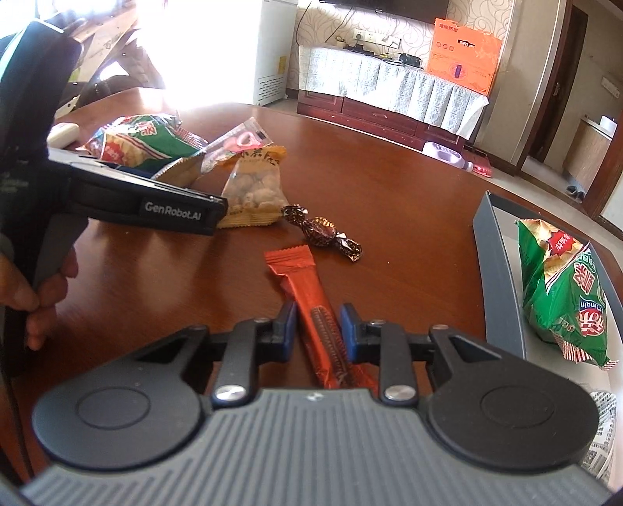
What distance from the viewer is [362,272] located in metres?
0.230

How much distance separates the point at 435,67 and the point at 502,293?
1.904 m

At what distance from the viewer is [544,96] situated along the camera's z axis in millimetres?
1538

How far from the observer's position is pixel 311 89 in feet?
6.500

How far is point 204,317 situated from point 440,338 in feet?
0.483

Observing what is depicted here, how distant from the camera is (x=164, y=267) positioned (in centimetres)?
20.1

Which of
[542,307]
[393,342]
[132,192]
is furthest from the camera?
[542,307]

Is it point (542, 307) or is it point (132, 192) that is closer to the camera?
point (132, 192)

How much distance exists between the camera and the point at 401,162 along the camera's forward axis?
16.14 inches

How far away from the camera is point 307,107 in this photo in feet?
6.857

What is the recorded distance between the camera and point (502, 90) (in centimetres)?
170.1

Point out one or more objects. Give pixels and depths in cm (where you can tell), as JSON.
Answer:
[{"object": "orange snack stick", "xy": [311, 296], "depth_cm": 14.9}, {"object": "grey tray", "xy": [496, 280], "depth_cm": 20.4}, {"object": "green crisp bag", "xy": [564, 296]}]

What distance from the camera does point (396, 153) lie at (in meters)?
0.435

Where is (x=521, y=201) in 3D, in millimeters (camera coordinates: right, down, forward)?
(358, -68, 409)

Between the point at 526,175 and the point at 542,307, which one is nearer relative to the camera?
the point at 542,307

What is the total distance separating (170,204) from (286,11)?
242.8 centimetres

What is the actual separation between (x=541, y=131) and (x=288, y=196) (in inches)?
158.56

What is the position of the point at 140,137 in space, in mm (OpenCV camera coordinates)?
(-171, -100, 231)
